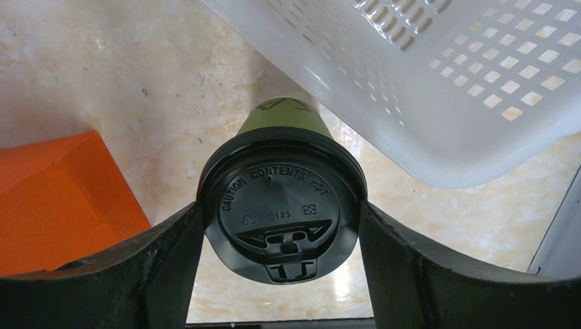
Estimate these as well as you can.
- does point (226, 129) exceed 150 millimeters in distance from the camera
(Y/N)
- Y.
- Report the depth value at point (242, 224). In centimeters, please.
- 14 centimeters from the camera.
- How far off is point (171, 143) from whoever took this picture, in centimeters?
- About 26 centimeters from the camera.
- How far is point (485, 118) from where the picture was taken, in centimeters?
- I'd say 16 centimeters.
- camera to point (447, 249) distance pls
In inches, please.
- Point (447, 249) sits about 4 inches away.
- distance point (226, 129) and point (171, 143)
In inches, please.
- Straight line: 2 inches.
